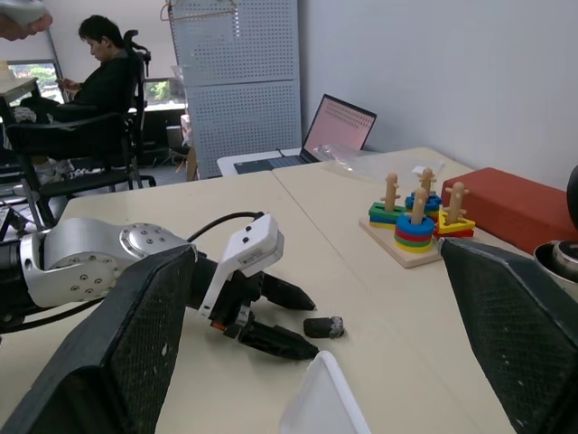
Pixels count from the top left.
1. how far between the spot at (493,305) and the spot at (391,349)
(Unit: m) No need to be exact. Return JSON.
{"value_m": 0.30}
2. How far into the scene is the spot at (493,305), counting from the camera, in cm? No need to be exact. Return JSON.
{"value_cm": 8}
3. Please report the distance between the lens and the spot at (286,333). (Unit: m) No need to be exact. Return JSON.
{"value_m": 0.33}
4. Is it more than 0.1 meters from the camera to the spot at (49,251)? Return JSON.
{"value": true}
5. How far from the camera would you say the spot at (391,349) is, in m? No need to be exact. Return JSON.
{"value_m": 0.35}
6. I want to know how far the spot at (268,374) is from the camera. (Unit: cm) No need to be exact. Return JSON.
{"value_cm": 32}
